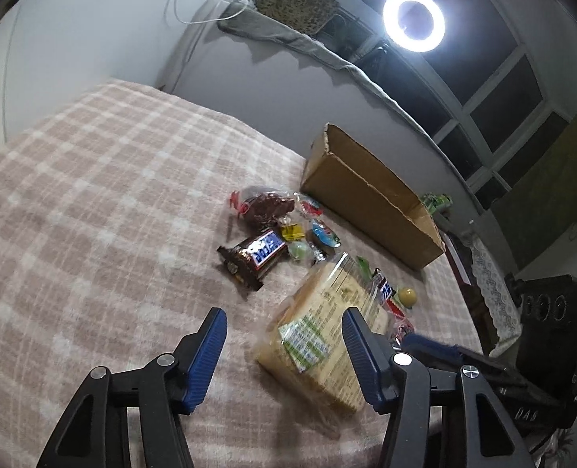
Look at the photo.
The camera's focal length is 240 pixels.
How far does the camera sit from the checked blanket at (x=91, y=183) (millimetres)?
Maybe 149 millimetres.

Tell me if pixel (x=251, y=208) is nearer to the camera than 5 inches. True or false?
false

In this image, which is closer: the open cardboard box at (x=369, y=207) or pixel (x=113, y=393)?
It looks like pixel (x=113, y=393) is nearer.

